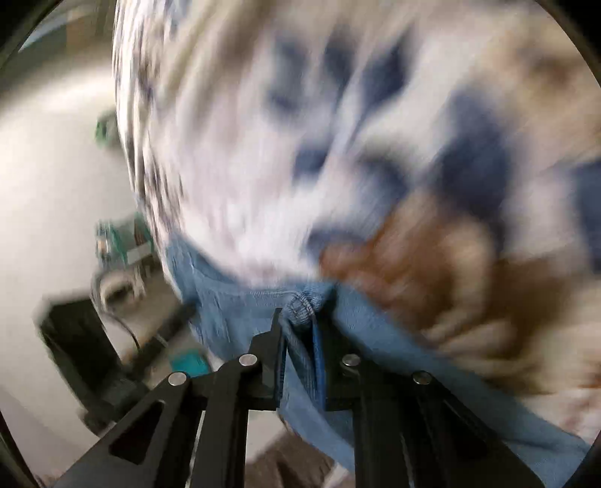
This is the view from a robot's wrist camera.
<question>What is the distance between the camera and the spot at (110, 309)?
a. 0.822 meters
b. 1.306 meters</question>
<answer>b.</answer>
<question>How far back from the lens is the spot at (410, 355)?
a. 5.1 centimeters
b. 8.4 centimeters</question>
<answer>b.</answer>
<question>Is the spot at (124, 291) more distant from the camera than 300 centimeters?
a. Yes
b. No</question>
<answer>b.</answer>
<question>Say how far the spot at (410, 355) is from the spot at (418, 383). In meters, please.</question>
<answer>0.020 meters</answer>
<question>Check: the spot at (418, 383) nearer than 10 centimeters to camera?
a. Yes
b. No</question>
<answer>a.</answer>
